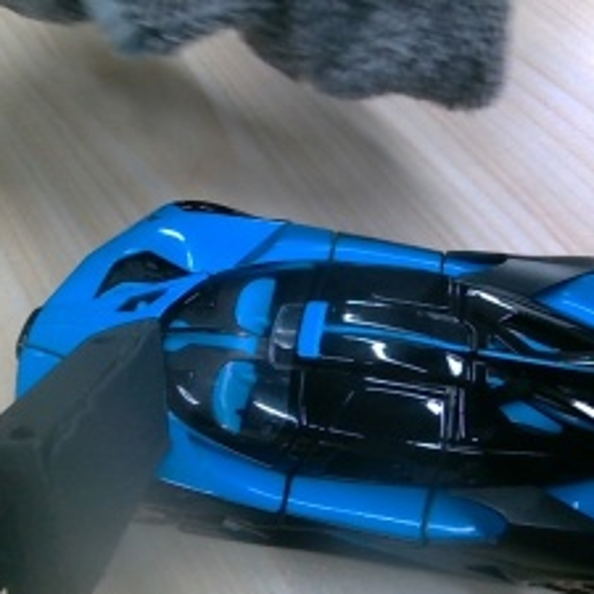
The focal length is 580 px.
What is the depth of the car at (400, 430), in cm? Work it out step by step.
Real size ≈ 6.0 cm
Edge pixels: (390, 557), (416, 247)
Size in the image = √((416 − 390)² + (557 − 247)²) = 311 px
Depth = focal length × real size / size in the image = 580 × 6.0 / 311 = 11.2 cm
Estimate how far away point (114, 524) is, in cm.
7.3
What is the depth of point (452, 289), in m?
0.11
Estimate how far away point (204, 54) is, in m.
0.20
